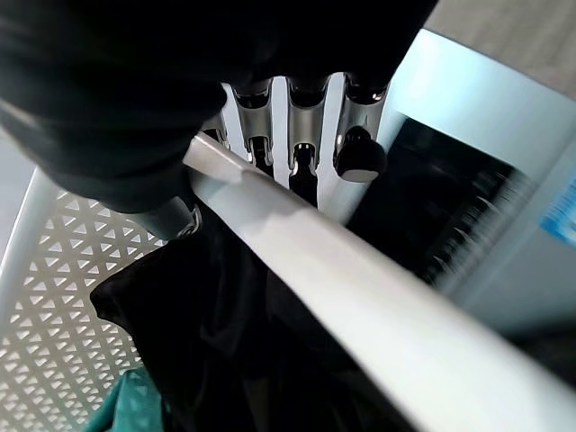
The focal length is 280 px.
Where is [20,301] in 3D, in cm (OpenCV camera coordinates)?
(-14.7, 4.2, 16.4)

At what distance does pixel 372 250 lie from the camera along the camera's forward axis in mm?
78

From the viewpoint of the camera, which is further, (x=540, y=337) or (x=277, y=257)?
(x=540, y=337)

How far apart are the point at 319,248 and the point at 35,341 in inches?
7.95

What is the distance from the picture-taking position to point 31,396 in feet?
0.635

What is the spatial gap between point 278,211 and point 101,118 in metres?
0.051

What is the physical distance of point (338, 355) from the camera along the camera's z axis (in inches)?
5.55

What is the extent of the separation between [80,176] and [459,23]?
0.783 ft

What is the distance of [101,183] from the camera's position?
0.067 m

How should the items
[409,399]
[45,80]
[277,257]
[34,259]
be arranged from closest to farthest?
1. [45,80]
2. [409,399]
3. [277,257]
4. [34,259]

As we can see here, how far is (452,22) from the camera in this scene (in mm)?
186

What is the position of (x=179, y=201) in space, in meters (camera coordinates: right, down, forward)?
(-0.035, -0.010, 0.103)

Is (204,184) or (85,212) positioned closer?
(204,184)

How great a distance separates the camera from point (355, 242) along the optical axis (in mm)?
79

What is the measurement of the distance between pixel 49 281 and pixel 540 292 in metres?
0.326

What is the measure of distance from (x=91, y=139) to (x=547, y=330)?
0.302 meters

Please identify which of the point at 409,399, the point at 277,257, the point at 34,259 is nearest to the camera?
the point at 409,399

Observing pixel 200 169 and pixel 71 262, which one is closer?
pixel 200 169

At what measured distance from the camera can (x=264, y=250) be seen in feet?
0.287

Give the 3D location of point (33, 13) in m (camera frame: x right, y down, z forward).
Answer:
(-0.028, -0.025, 0.033)

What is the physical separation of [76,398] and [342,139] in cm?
25.2

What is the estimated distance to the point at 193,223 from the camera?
0.404 feet

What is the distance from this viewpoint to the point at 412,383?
0.204 ft
